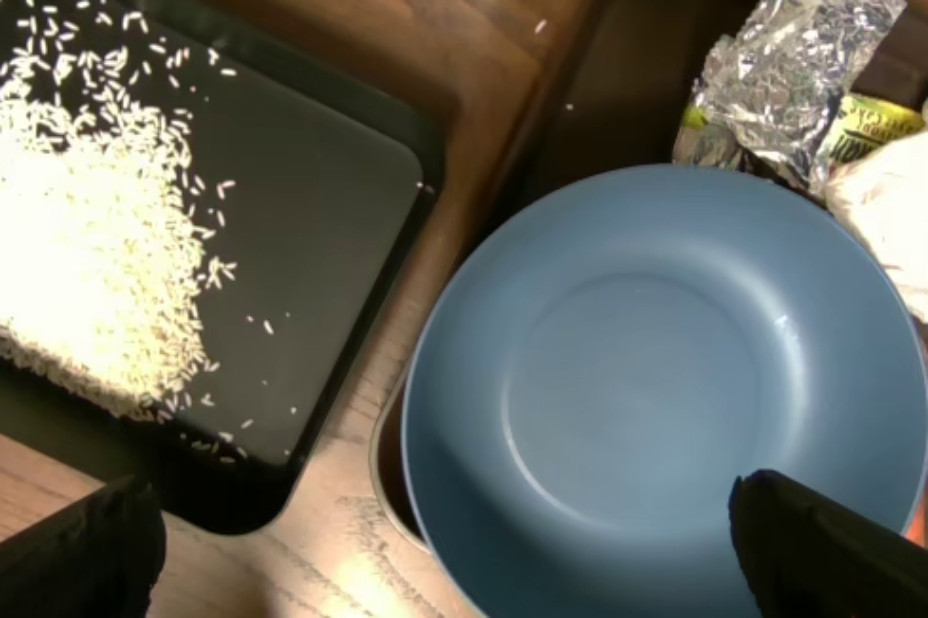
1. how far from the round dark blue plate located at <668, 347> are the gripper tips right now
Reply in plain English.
8.2 inches, roughly.
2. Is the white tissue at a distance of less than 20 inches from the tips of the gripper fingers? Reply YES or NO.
YES
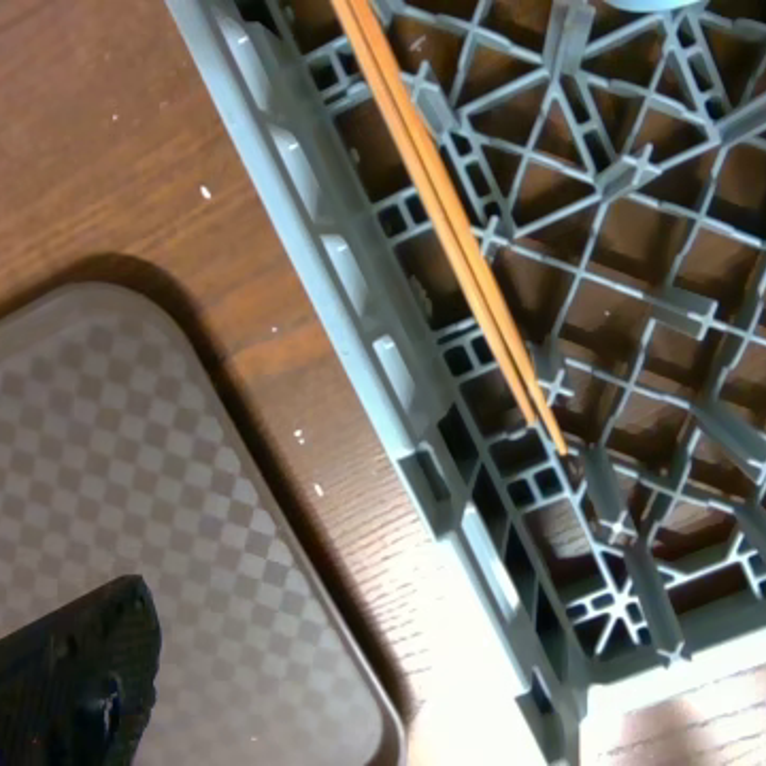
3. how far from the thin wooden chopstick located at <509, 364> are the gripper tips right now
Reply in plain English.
8.0 inches, roughly.
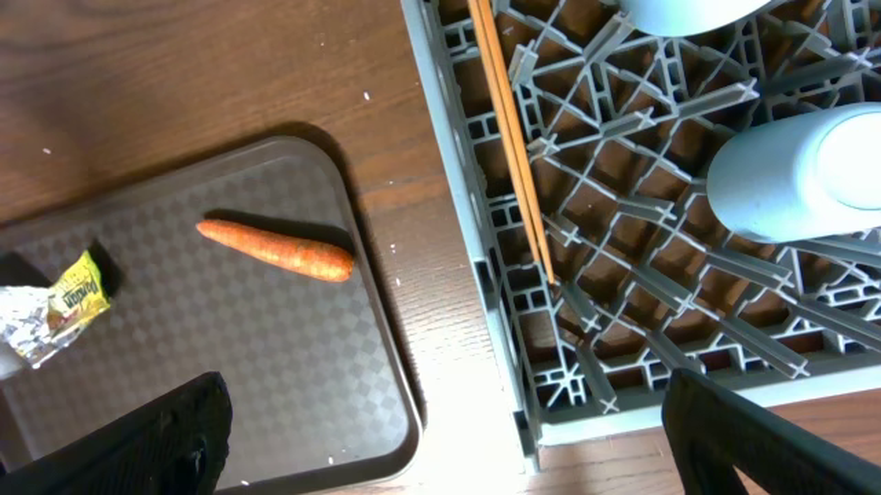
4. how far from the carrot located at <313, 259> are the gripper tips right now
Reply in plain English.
10.7 inches, roughly.
